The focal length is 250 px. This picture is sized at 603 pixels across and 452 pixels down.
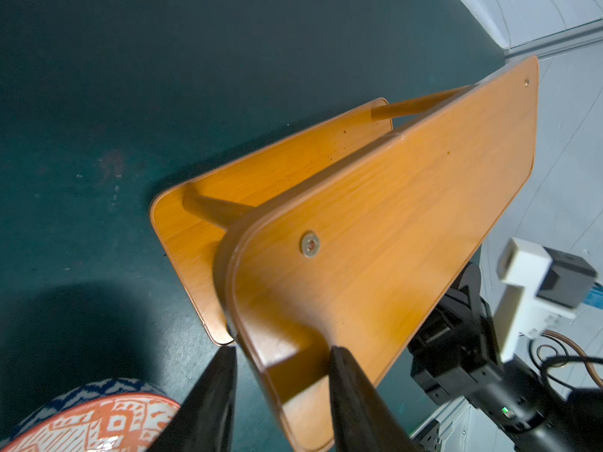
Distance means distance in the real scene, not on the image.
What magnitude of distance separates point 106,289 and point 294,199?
16.1 centimetres

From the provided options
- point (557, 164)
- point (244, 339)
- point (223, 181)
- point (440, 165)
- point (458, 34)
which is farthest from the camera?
point (557, 164)

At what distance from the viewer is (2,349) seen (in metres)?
0.135

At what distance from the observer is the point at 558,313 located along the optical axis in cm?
19.5

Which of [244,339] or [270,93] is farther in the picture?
[270,93]

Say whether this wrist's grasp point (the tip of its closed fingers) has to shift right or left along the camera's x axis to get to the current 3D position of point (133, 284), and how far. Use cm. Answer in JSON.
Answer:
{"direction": "left", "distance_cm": 11.3}

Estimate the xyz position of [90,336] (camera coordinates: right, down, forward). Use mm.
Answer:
(-141, 69, 161)

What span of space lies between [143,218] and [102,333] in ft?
0.254

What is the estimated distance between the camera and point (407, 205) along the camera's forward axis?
0.122 m

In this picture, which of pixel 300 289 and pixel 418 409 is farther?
pixel 418 409

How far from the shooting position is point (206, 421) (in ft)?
0.205

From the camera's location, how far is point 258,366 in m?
0.080

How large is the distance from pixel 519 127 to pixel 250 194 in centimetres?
22.0

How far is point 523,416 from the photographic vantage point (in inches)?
8.85

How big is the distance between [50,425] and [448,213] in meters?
0.226

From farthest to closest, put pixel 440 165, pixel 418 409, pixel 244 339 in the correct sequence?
1. pixel 418 409
2. pixel 440 165
3. pixel 244 339

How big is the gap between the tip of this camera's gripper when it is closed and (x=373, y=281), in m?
0.048

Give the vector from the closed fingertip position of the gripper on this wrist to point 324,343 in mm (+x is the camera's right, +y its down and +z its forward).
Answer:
(15, -7, 1)

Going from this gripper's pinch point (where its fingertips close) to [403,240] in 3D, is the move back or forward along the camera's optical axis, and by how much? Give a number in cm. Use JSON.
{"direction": "forward", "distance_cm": 2.8}

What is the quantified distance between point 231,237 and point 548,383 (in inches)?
11.89

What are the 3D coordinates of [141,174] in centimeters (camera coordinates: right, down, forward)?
(-11.1, -3.4, 16.7)

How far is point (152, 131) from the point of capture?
168 millimetres

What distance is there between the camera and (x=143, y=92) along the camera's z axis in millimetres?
162

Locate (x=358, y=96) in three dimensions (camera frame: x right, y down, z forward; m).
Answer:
(0.064, -0.139, 0.293)

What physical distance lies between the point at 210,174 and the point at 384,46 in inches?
10.46

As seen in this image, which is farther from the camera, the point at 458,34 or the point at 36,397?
the point at 458,34

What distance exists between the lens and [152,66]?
163 mm
